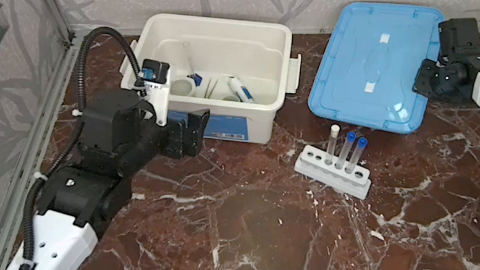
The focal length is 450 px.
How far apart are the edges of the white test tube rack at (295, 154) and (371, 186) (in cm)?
16.5
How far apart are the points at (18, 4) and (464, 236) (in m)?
1.104
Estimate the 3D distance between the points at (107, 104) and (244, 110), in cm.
35.6
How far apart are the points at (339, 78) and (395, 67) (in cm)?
12.7
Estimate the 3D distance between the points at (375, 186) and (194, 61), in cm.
50.1
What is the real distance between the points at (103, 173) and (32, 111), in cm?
67.9
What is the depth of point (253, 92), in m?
1.077
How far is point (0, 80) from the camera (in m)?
1.001
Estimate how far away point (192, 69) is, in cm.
111.0
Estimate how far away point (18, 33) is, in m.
1.079
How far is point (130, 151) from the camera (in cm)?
60.3
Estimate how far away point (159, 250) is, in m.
0.877
